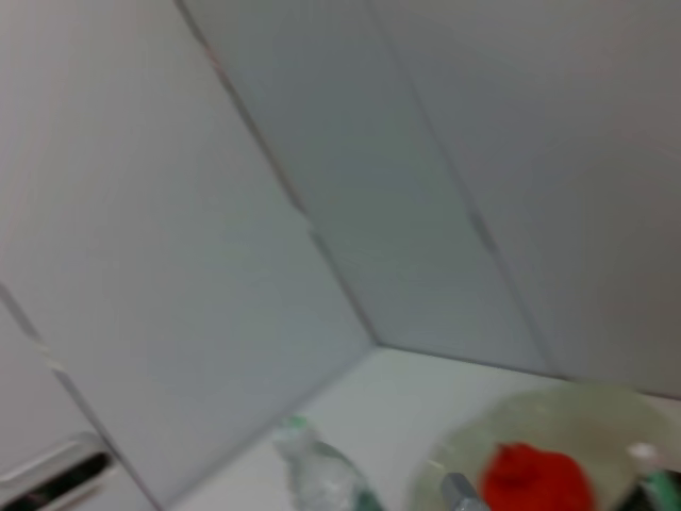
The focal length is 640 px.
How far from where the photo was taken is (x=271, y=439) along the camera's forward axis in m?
0.944

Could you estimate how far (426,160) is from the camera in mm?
668

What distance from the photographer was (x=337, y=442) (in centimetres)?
82.8

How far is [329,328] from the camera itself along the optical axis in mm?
1014

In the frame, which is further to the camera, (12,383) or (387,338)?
(387,338)

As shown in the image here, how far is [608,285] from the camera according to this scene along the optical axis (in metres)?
0.564

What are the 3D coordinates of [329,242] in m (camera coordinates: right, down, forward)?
(-0.028, -0.023, 0.978)

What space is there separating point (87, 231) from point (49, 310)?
112 mm

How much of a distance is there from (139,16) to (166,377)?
498mm

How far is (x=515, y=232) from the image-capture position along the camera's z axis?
62.0cm

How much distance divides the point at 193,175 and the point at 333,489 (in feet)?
1.826

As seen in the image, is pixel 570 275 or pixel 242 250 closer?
pixel 570 275

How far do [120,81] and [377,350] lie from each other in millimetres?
550

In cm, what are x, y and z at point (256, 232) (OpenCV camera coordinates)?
(-13.5, -3.7, 95.8)

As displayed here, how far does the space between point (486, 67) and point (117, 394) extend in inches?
25.40

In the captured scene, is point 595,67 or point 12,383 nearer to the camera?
point 595,67

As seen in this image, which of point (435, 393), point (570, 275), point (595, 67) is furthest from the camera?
point (435, 393)

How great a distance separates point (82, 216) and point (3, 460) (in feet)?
1.057

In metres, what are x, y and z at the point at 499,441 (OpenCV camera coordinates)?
(0.137, 0.166, 0.584)

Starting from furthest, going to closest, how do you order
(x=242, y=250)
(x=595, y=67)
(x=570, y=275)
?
(x=242, y=250)
(x=570, y=275)
(x=595, y=67)

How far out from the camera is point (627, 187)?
49.1cm

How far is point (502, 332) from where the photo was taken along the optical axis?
2.417ft

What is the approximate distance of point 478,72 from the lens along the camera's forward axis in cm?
54.3
